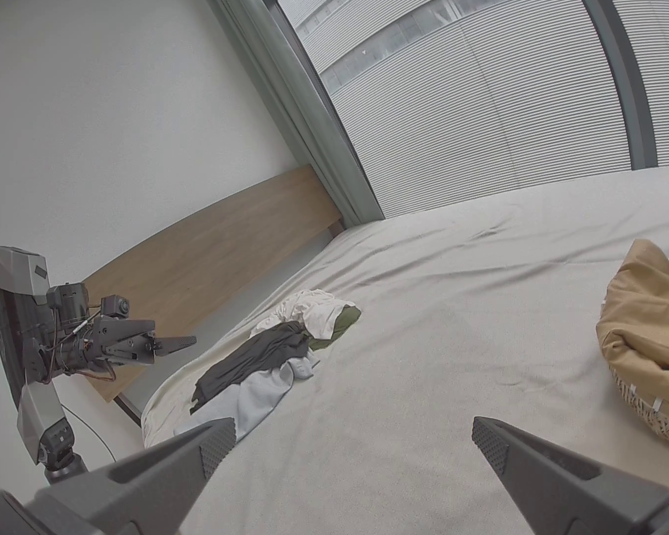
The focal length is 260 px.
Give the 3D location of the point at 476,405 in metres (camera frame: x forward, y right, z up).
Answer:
(0.279, 0.187, -0.181)

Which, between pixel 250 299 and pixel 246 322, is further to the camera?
pixel 250 299

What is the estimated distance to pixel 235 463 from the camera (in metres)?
0.373

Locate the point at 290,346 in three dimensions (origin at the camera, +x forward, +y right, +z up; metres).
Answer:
(0.597, -0.107, -0.189)

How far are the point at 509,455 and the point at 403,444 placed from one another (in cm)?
29.0

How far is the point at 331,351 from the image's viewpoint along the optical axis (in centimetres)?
56.1

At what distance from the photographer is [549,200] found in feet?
2.260

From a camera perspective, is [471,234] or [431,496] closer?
[431,496]

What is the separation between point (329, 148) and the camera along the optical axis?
1.355 m

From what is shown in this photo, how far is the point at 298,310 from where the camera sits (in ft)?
2.304

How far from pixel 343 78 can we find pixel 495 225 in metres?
1.155

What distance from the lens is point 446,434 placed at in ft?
0.876

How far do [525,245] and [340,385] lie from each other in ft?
1.796

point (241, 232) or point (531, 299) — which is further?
point (241, 232)

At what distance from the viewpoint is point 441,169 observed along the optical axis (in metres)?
1.205

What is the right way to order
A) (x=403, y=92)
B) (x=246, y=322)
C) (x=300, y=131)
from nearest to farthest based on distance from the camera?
1. (x=246, y=322)
2. (x=403, y=92)
3. (x=300, y=131)

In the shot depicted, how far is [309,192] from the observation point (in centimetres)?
147.9

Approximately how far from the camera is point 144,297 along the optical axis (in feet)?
2.784

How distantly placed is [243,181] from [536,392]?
141.4 centimetres

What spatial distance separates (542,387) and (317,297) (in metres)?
0.604

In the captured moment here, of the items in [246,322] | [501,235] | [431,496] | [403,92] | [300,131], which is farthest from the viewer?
[300,131]

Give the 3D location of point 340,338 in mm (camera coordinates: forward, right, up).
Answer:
(592, 13, -168)

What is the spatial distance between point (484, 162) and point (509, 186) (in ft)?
0.543
